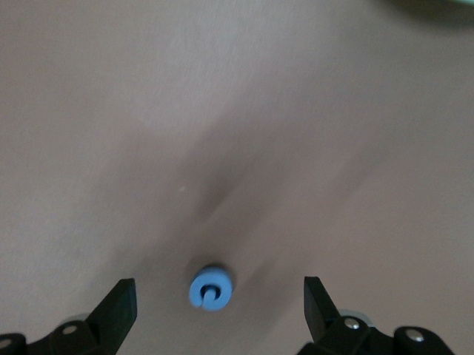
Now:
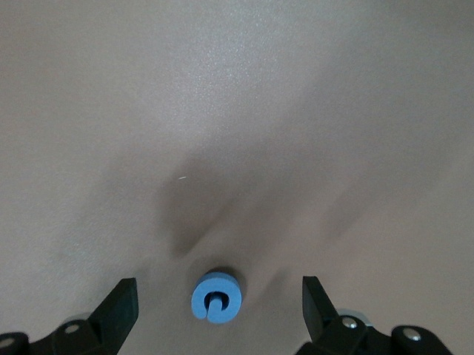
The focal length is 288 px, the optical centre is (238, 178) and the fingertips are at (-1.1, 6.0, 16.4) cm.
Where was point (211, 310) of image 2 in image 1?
[205, 300]
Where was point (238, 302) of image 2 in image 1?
[229, 293]
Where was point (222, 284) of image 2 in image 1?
[216, 277]
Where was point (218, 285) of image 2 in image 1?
[212, 279]
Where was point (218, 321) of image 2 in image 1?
[211, 309]
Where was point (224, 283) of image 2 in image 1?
[217, 277]
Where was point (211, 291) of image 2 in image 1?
[206, 283]
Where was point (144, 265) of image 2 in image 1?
[142, 255]
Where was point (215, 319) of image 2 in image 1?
[209, 307]
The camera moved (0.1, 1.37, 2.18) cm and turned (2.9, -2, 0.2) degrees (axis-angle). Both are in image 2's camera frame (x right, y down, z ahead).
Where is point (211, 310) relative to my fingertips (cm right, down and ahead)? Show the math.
Match in image 1: (205, 300)
Lens distortion: small
Corrected for the turn = (205, 300) rotated by (-2.9, 2, -0.2) degrees = (215, 317)
Disparity in y = 317 - 310 = 7 px, too small to triangulate
Estimated depth ≈ 17.7 cm
Right of the camera = (x - centre x) · depth / focal length = (211 - 238) · 17.7 / 288 = -1.7 cm
Down from the camera = (y - centre y) · depth / focal length = (310 - 178) · 17.7 / 288 = 8.1 cm
Offset = (right, down, depth) - fingertips = (-1.7, 8.1, 17.7) - (-1.1, 6.0, 16.4) = (-0.6, 2.1, 1.3) cm
Between the fingers? no
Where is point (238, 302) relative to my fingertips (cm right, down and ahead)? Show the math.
Match in image 1: (229, 293)
Lens distortion: small
Corrected for the turn = (229, 293) rotated by (-2.9, 2, -0.2) degrees = (239, 310)
Disparity in y = 310 - 302 = 8 px, too small to triangulate
Estimated depth ≈ 17.8 cm
Right of the camera = (x - centre x) · depth / focal length = (238 - 238) · 17.8 / 288 = 0.0 cm
Down from the camera = (y - centre y) · depth / focal length = (302 - 178) · 17.8 / 288 = 7.7 cm
Offset = (right, down, depth) - fingertips = (0.0, 7.7, 17.8) - (-1.1, 6.0, 16.4) = (1.1, 1.7, 1.4) cm
Between the fingers? no
